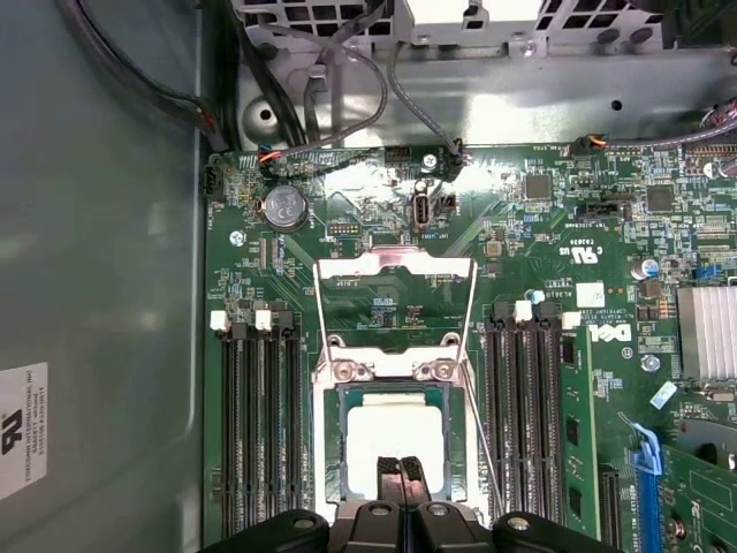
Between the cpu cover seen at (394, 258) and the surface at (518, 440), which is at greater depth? The surface at (518, 440), I'd say.
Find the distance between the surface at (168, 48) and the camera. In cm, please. Its depth is about 19.1 centimetres.
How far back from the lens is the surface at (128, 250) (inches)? Depth: 6.3 inches.
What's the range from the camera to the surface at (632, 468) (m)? It's about 0.207 metres away.
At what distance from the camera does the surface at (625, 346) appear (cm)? 21.2 centimetres, roughly.
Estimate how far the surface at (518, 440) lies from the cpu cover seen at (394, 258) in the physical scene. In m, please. Around 0.108 metres, point to point.
